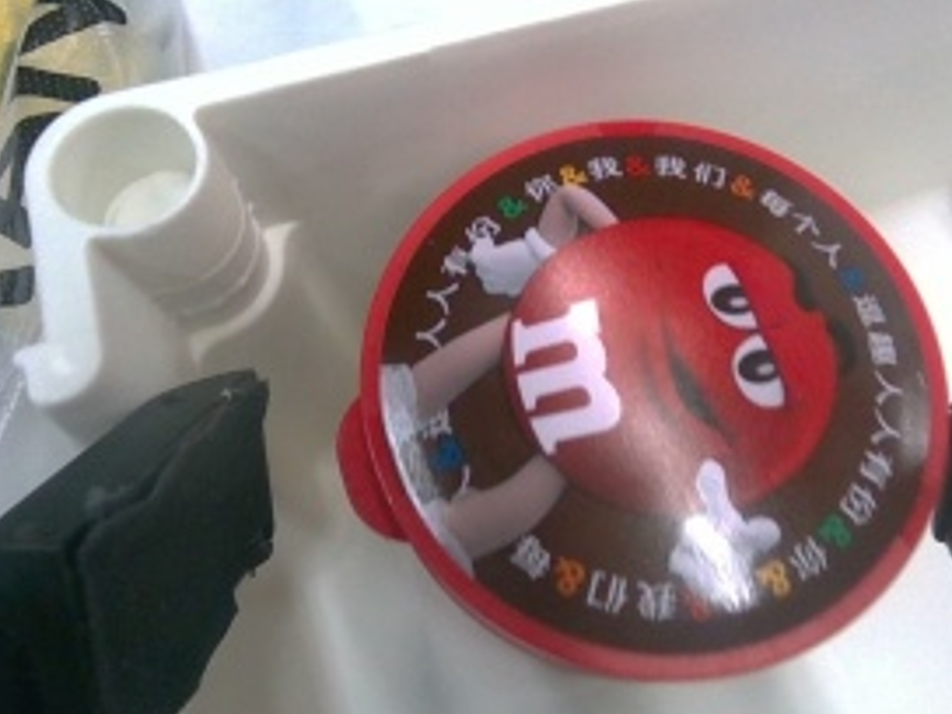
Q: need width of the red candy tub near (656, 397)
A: 6cm.
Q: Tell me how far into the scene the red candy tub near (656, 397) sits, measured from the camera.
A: 8cm.
